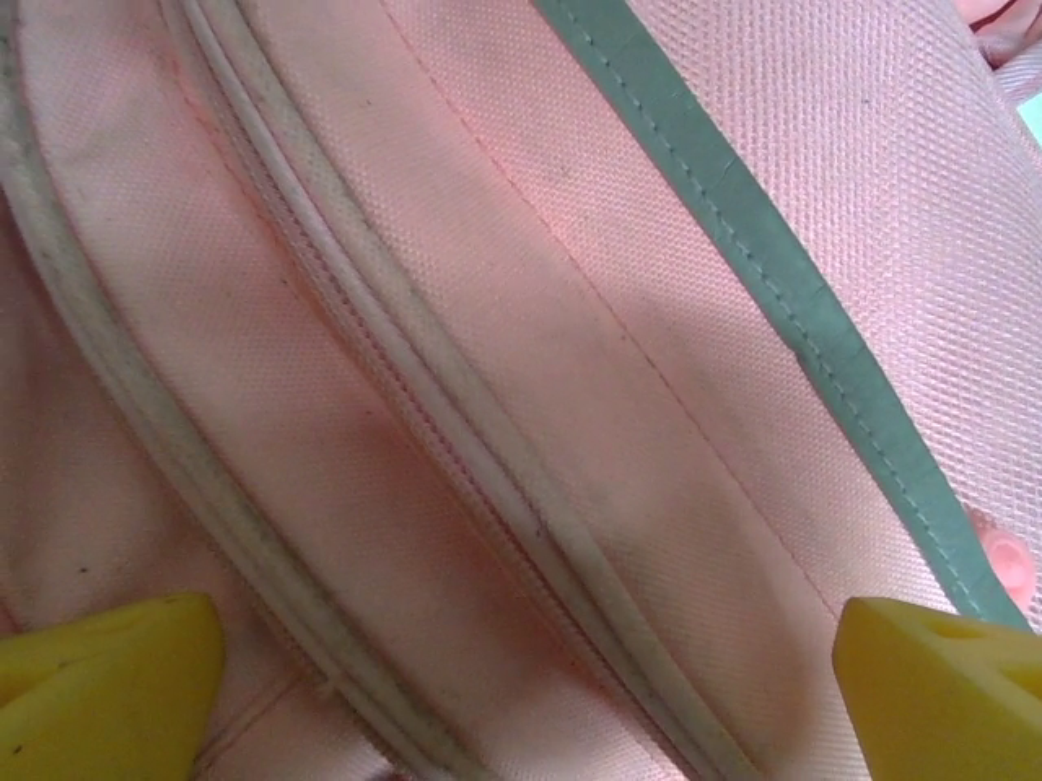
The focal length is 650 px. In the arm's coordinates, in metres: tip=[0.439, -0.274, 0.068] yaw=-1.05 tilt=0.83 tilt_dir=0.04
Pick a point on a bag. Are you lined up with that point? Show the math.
Bag: at (541, 349)
Going straight down, the gripper lands at: (506, 624)
Gap right in the image ≈ -0.001 m
Gap up in the image ≈ 0.040 m
Image right, in the arm's axes = (cos(yaw), sin(yaw)) = (cos(-1.05), sin(-1.05)) = (0.498, -0.867)
Image up, in the arm's axes = (-sin(yaw), cos(yaw)) = (0.867, 0.498)
Move = gap right * image right + gap up * image up = -0.001 * (0.498, -0.867) + 0.040 * (0.867, 0.498) = (0.034, 0.021) m
Target = tip + move = (0.439, -0.274) + (0.034, 0.021) = (0.473, -0.253) m
Length of the move = sqrt(0.034^2 + 0.021^2) = 0.040 m
Lined up (within 0.02 m)? 0.040 >= 0.02, so no
